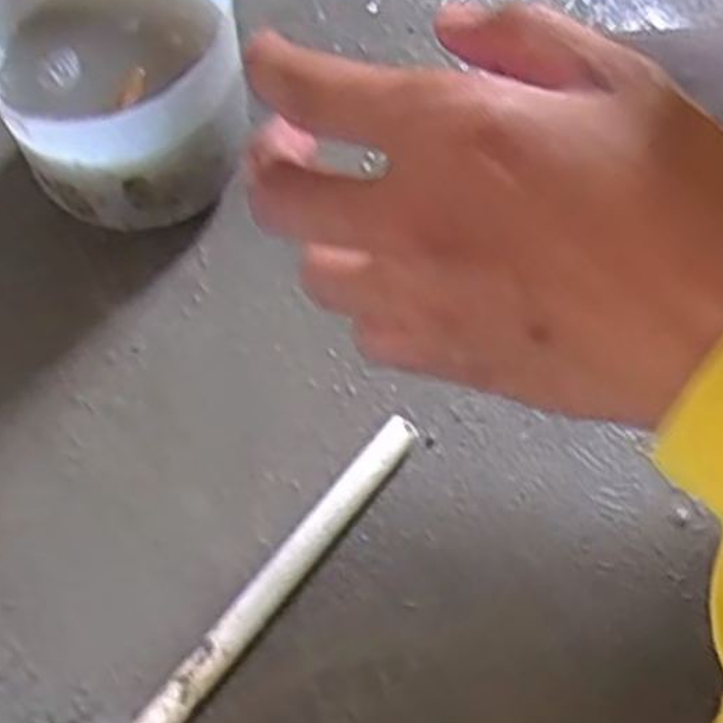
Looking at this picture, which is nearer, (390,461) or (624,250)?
(624,250)

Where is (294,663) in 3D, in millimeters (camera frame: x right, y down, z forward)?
(-39, 175, 621)

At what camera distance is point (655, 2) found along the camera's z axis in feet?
2.62

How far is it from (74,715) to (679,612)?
35.1 cm

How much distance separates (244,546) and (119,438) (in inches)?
4.10

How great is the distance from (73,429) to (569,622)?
32.2 cm

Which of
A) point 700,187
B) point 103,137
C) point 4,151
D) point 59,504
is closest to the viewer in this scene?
point 700,187

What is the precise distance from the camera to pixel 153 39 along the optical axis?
2.052ft

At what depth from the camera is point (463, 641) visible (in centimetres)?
63.1

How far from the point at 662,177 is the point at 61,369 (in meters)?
0.52

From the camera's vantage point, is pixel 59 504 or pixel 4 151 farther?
pixel 4 151

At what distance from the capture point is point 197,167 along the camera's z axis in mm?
648

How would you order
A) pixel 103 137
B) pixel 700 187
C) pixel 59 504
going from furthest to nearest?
1. pixel 59 504
2. pixel 103 137
3. pixel 700 187

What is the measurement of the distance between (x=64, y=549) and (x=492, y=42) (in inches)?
18.36

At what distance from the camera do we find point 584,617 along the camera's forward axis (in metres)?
0.63

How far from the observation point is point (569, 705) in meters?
0.61

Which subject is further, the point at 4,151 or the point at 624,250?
the point at 4,151

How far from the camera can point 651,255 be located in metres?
0.23

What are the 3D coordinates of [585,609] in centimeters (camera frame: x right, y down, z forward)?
(13.3, 14.7, 63.3)

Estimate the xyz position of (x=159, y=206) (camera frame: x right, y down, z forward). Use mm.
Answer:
(-129, -99, 674)

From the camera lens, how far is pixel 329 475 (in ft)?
2.16

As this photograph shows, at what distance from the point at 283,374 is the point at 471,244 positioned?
434 millimetres

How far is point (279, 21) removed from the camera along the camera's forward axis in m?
0.79
